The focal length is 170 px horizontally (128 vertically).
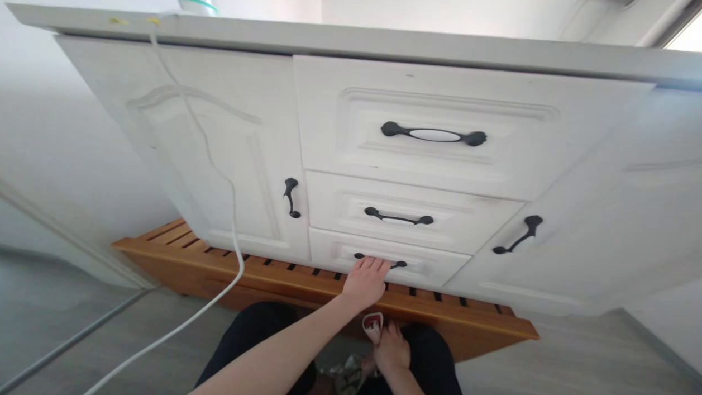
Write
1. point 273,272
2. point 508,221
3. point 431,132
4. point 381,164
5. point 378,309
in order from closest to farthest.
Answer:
point 431,132 < point 381,164 < point 508,221 < point 378,309 < point 273,272

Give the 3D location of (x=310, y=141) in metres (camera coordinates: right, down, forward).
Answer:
(-0.065, -0.123, 0.287)

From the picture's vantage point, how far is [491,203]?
0.921 ft

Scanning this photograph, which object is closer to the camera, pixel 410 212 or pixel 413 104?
pixel 413 104

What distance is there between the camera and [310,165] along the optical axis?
0.322m

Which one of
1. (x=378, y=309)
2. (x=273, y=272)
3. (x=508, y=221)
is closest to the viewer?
(x=508, y=221)

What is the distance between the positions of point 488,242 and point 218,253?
2.783 feet

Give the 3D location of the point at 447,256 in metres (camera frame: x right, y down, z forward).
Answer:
(0.232, 0.190, 0.404)

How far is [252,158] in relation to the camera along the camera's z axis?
1.158 feet

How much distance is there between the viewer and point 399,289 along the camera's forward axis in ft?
1.872

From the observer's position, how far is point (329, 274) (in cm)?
60.5

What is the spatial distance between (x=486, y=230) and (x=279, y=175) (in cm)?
44.1

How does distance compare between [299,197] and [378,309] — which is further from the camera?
[378,309]

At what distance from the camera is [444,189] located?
0.920ft

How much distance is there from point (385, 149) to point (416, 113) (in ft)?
0.231

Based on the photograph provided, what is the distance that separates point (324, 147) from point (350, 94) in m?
0.104

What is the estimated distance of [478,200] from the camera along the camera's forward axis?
28.3 centimetres

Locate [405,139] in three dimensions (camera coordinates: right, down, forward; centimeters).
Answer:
(7.6, -10.7, 23.2)

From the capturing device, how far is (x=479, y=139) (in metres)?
0.207

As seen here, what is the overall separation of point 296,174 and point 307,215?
13.8 centimetres

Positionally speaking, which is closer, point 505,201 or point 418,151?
point 418,151

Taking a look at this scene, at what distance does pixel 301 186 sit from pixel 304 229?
17.4cm

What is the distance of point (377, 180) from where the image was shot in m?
0.301
